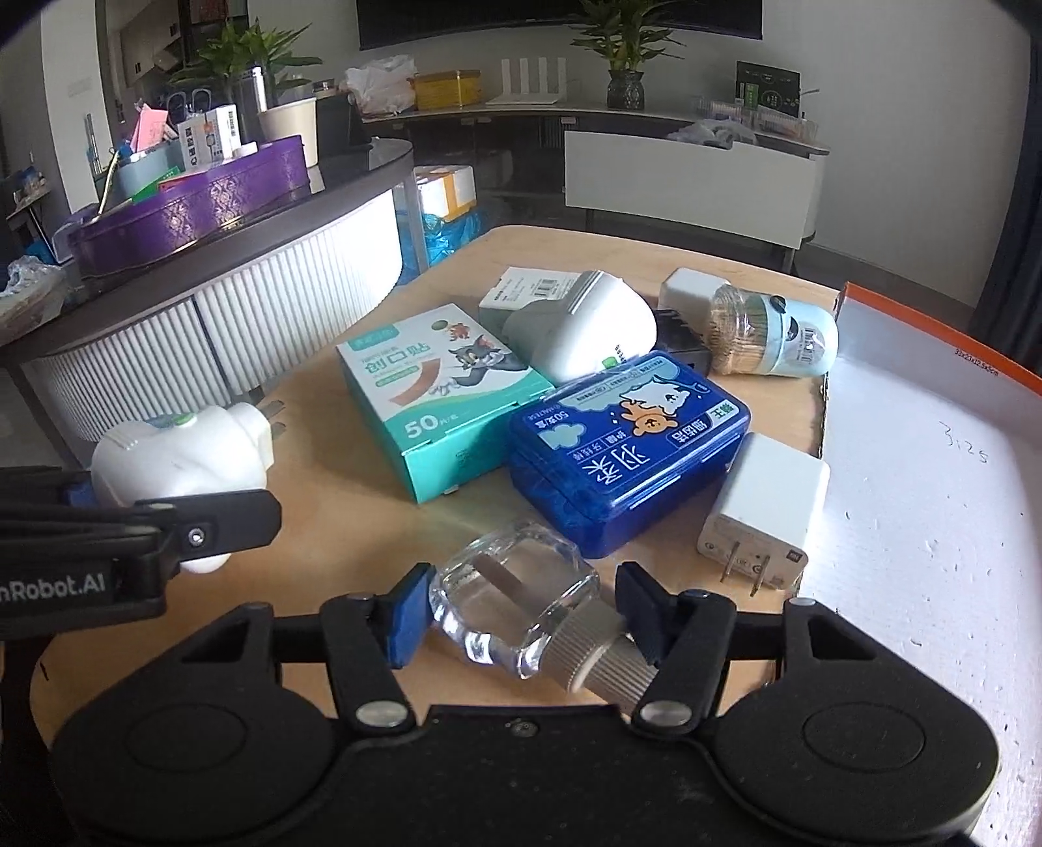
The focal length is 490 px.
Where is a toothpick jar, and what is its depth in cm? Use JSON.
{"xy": [772, 336], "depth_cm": 20.9}
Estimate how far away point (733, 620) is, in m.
0.08
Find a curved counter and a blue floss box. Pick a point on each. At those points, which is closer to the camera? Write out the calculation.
Curved counter: pixel (215, 287), depth ≈ 41.9 cm
Blue floss box: pixel (626, 450), depth ≈ 15.9 cm
Compare the depths: 15.9 < 41.9
Answer: blue floss box
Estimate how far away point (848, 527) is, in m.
0.16
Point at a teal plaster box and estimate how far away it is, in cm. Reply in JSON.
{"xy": [437, 398], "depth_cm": 18.6}
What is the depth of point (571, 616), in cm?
12.2
